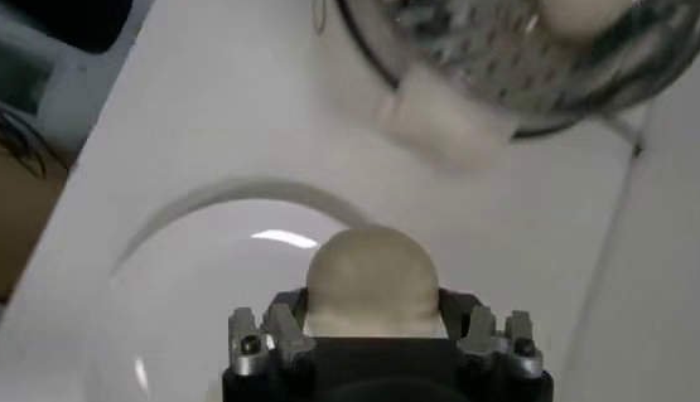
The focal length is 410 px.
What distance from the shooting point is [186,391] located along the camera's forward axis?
41.6 centimetres

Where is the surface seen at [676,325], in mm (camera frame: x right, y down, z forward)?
(329, 126, 409)

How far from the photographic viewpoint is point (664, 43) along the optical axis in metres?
0.29

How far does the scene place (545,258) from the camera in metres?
0.50

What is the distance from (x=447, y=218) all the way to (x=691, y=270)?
25.0 cm

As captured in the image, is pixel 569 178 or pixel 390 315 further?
pixel 569 178

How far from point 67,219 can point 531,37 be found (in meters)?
0.46

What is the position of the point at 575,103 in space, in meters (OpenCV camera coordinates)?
(0.161, -0.069, 0.291)

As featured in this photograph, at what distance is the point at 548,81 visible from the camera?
0.33 m

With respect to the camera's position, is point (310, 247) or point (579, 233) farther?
point (579, 233)

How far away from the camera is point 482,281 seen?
1.591 feet

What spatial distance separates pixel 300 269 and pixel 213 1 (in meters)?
0.30

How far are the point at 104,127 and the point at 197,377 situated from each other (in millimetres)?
268

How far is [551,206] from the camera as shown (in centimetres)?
50.4

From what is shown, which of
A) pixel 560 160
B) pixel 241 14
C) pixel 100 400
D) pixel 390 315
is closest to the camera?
pixel 390 315

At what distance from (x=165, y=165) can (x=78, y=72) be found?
633mm

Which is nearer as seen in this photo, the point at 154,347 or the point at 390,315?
the point at 390,315

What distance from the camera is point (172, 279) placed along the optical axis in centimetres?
40.9

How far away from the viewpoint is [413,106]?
11.68 inches

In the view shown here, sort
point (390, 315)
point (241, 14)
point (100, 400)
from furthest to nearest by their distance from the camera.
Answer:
point (241, 14) → point (100, 400) → point (390, 315)

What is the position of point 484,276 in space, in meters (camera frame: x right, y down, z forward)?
(0.160, 0.089, 0.486)

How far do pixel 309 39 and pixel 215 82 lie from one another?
0.11 m

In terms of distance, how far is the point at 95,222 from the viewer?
40.9 cm
